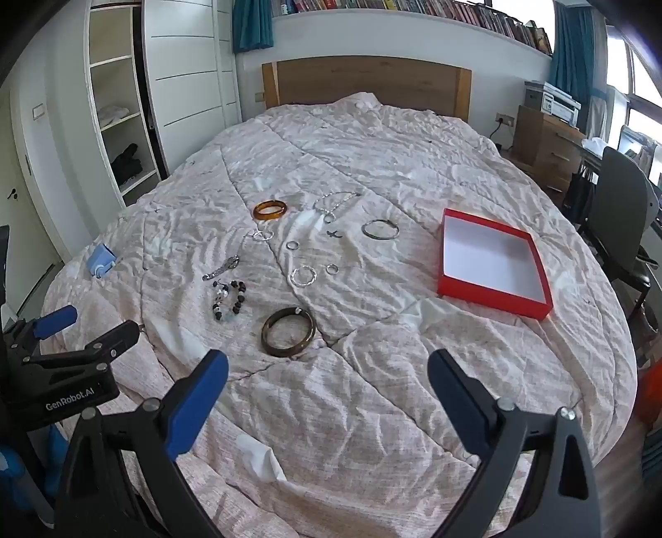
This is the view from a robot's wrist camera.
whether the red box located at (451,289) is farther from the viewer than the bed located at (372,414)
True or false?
True.

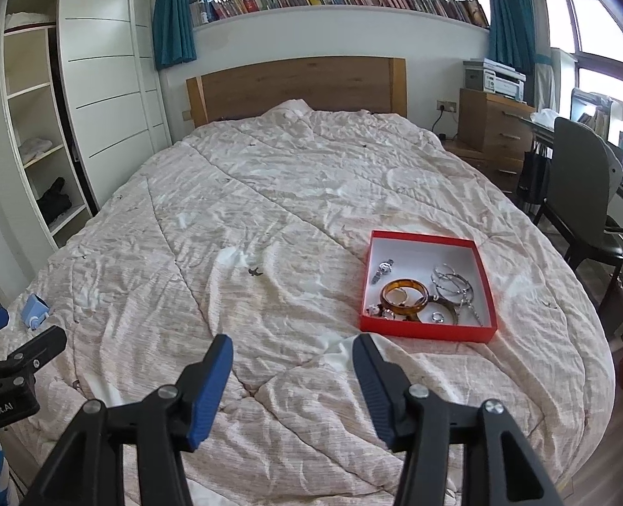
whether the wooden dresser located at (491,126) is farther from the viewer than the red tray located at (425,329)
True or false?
True.

